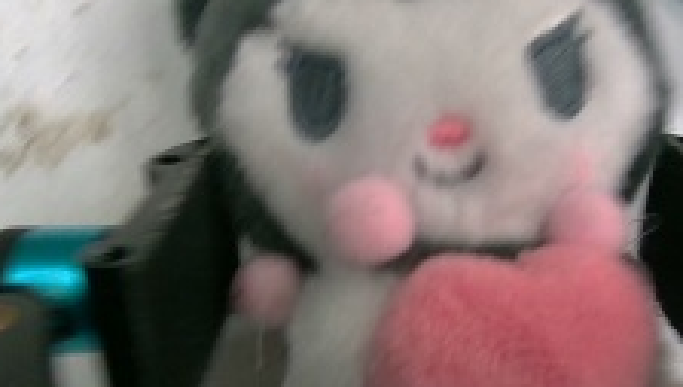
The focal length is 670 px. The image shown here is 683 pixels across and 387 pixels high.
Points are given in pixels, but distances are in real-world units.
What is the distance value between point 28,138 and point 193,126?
0.030 m

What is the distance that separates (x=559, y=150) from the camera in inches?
2.99

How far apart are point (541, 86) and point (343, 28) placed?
2.4 cm

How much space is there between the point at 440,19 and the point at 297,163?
24 mm

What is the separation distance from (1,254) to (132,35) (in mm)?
69

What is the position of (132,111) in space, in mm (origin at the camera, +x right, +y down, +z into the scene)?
(-40, -16, 130)

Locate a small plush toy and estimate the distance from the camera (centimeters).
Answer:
(434, 233), 7.6 centimeters

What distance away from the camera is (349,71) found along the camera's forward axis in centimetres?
7.8

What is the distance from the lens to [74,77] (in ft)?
0.437

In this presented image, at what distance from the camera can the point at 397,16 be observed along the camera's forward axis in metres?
0.078

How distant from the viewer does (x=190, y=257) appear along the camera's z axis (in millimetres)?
84

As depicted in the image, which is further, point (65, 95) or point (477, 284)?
point (65, 95)

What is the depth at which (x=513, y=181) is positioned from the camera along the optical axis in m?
0.076

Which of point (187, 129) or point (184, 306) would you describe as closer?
point (184, 306)

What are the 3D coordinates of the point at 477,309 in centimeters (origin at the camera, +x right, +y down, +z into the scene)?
(1.4, 1.2, 6.7)

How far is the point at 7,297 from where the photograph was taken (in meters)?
0.070

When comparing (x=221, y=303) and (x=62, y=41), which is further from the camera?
(x=62, y=41)

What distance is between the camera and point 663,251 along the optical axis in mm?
97
